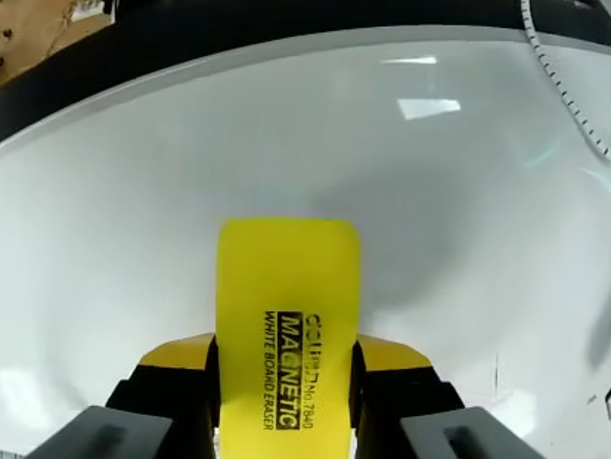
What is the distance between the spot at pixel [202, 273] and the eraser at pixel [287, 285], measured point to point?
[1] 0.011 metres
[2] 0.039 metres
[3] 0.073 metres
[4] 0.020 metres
3
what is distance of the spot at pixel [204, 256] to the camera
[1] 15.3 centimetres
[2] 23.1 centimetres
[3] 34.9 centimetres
1
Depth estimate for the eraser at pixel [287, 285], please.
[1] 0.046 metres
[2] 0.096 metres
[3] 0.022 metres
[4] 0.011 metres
2
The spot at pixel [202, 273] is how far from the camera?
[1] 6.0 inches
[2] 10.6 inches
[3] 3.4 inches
1
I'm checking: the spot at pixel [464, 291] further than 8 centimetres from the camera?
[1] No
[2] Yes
2
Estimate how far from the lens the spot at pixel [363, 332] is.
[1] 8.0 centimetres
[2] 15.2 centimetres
2
